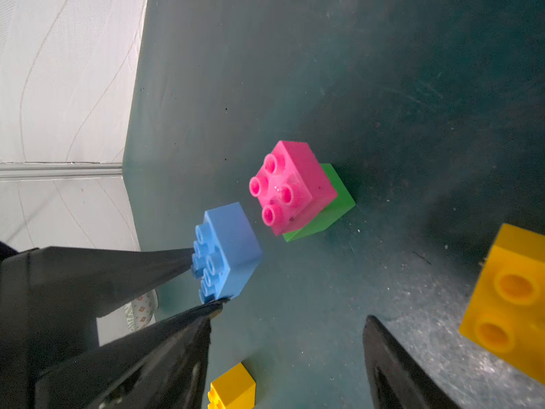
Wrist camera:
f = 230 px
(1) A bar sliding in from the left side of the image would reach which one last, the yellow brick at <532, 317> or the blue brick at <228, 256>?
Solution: the yellow brick
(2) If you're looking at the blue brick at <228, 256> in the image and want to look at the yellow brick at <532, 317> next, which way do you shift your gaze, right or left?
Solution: right
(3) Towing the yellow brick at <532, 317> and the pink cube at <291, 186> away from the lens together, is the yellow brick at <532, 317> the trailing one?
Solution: yes
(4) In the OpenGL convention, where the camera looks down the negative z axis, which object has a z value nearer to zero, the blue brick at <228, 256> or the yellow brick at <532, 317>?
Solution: the yellow brick
